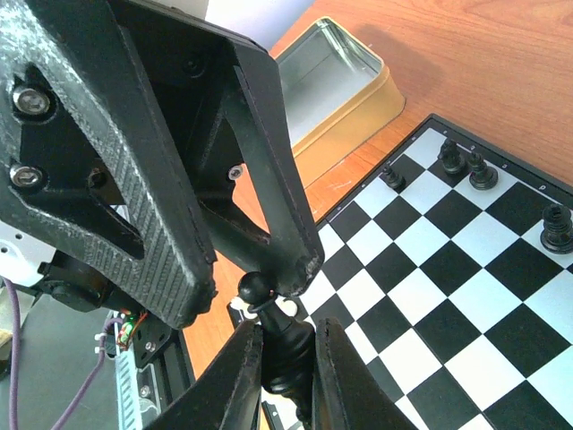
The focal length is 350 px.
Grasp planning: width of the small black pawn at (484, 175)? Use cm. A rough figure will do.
2 cm
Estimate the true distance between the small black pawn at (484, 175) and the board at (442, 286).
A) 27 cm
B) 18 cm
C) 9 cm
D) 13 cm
C
